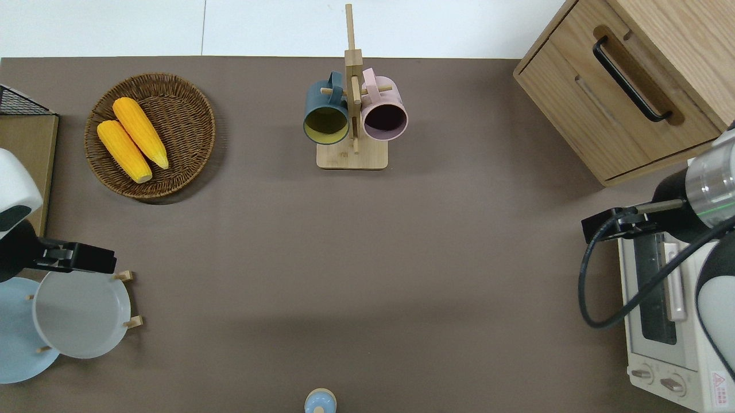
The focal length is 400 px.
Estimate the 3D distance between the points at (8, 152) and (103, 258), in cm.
15.2
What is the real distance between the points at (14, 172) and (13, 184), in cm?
1.3
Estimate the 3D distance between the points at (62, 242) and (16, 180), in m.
0.127
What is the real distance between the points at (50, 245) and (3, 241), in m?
0.055
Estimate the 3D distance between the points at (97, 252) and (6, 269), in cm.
8.0
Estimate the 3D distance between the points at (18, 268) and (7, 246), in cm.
3.1
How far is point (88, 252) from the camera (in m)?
0.436
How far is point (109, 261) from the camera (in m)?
0.468
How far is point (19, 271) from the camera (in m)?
0.396
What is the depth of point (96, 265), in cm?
46.3
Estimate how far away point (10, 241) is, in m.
0.376
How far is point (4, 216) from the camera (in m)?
0.337
